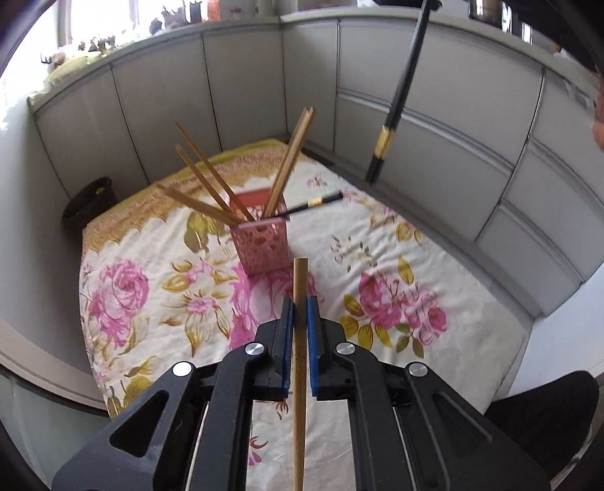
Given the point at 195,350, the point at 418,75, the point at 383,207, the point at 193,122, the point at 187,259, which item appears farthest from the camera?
the point at 193,122

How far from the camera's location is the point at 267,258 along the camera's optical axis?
32.0cm

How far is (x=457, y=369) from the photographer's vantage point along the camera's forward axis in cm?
22.4

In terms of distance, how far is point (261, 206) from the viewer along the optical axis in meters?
0.326

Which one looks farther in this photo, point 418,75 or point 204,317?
point 418,75

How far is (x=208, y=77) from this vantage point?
76.5 centimetres

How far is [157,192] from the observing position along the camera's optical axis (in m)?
0.464

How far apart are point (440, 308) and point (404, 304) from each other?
58 millimetres

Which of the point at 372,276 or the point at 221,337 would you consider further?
the point at 372,276

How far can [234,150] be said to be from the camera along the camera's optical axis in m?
0.584

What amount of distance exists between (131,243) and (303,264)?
1.377ft

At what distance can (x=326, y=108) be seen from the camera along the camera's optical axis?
2.957ft

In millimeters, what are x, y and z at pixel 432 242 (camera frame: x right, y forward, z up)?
(229, 366, 8)

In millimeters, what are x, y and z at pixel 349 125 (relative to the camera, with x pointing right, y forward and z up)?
(198, 864, 505)

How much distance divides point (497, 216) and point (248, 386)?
0.791 m

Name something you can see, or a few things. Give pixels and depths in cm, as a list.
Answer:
- floral cloth (151, 286): 31.9 cm
- pink lattice holder (260, 242): 29.2 cm
- bamboo chopstick (299, 378): 11.7 cm

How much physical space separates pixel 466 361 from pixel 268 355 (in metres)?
0.299

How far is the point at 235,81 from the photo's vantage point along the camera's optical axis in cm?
85.3
